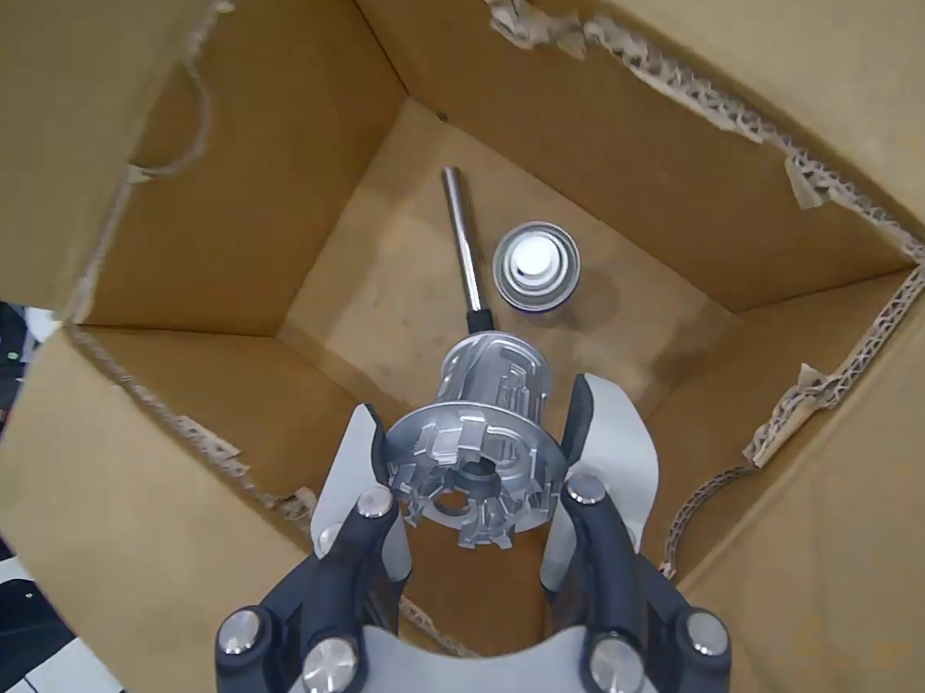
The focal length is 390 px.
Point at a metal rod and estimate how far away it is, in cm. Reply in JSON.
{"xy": [451, 177], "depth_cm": 27.4}
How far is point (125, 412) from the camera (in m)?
0.172
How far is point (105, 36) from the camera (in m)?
0.121
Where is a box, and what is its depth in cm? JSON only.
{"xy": [766, 168], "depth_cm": 12.8}
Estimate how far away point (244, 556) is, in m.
0.167
